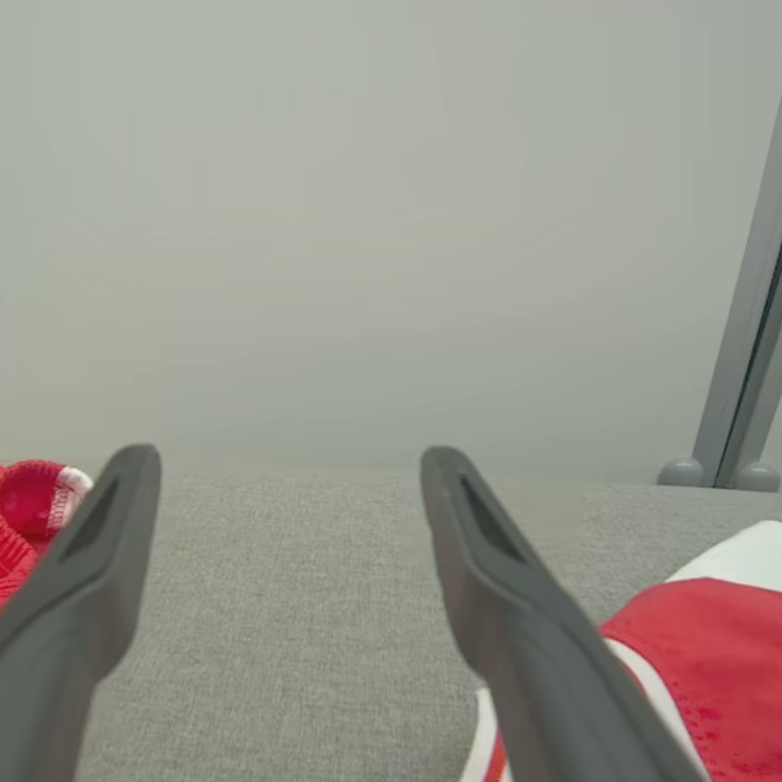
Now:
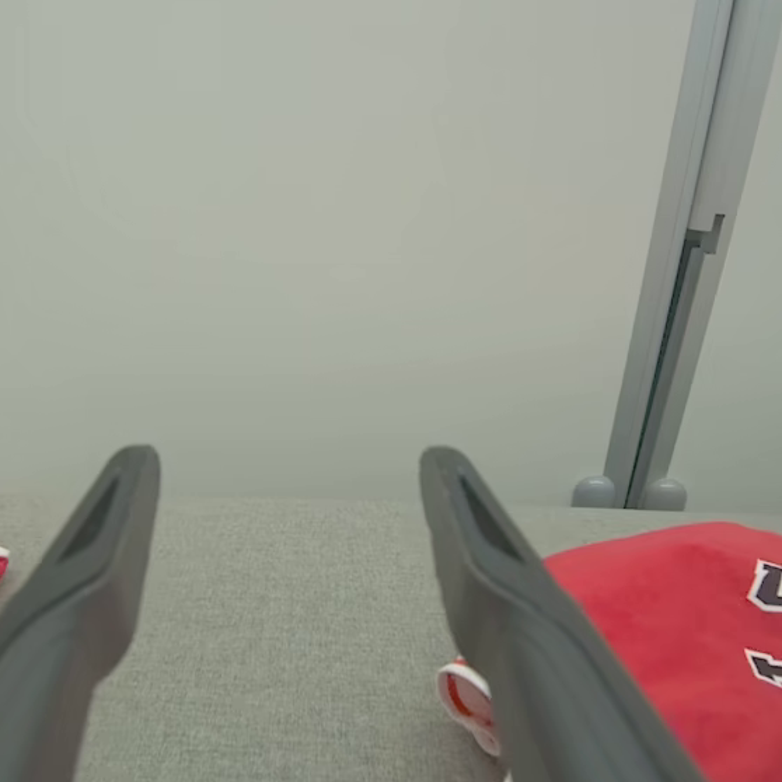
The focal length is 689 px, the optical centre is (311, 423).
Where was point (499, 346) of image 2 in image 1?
[587, 321]
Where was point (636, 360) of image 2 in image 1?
[732, 337]
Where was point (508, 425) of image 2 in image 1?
[592, 402]
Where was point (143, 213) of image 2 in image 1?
[227, 184]
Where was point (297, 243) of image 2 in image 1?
[381, 213]
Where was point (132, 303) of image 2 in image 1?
[214, 274]
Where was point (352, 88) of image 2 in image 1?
[443, 54]
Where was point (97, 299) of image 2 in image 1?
[180, 270]
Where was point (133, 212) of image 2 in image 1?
[218, 183]
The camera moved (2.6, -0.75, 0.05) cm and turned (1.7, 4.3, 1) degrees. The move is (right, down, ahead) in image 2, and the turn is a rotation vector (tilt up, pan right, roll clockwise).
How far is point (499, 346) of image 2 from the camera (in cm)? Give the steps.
In image 1: (587, 321)
Lens distortion: small
With the camera's turn undone = (587, 321) rotated by (-1.7, -4.3, -1) degrees = (526, 340)
Disparity in x = 526 - 499 = 27 px
Pixels from centre = 526 - 311 = 215 px
Depth = (focal length * move right - pixels from centre * move ahead) / disparity = (689 * 2.6 - 215 * 0.05) / 27 = (1791.4 - 10.75) / 27 = 1780.65 / 27 = 66.0 cm
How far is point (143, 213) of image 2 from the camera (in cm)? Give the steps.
In image 1: (227, 184)
Lens distortion: small
With the camera's turn undone = (227, 184) rotated by (-1.7, -4.3, -1) degrees = (171, 206)
Disparity in x = 171 - 143 = 28 px
Pixels from centre = 171 - 311 = -140 px
Depth = (focal length * move right - pixels from centre * move ahead) / disparity = (689 * 2.6 - (-140) * 0.05) / 28 = (1791.4 - (-7)) / 28 = 1798.4 / 28 = 64.2 cm
